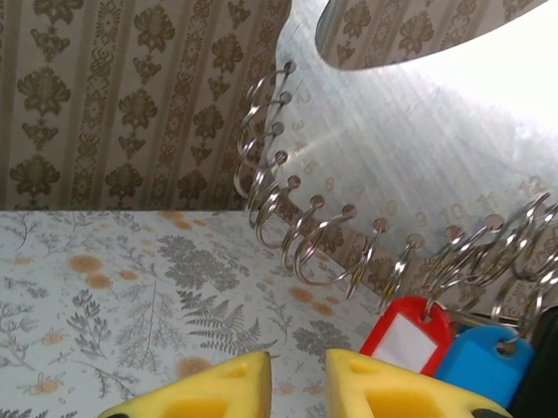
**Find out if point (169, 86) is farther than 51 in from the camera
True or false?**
False

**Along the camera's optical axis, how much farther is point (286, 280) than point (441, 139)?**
20.8 in

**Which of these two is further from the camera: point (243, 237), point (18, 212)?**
Point (243, 237)

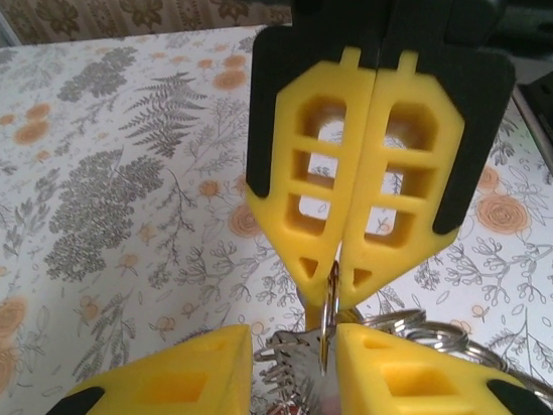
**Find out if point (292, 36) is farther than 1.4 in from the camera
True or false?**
True

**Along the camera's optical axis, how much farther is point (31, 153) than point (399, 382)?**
14.2 in

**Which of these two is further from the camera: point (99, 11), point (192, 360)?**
Point (99, 11)

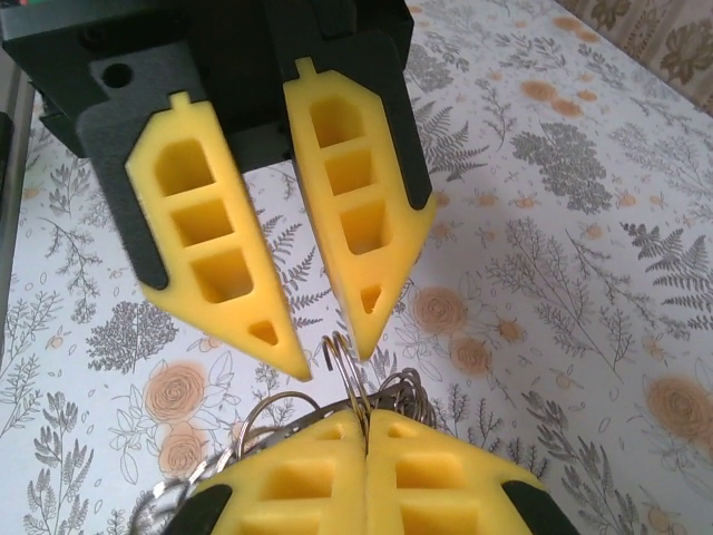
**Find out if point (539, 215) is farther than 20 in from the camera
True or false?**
False

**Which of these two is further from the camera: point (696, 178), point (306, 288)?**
Point (696, 178)

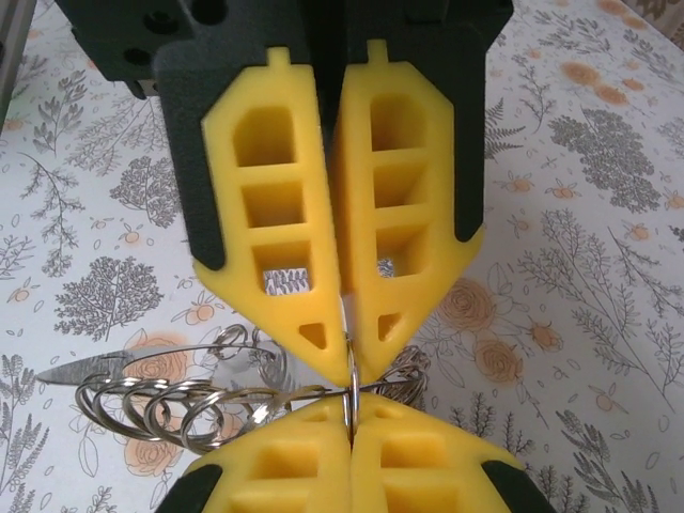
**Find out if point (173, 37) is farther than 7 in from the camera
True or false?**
False

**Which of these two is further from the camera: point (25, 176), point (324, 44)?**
Point (25, 176)

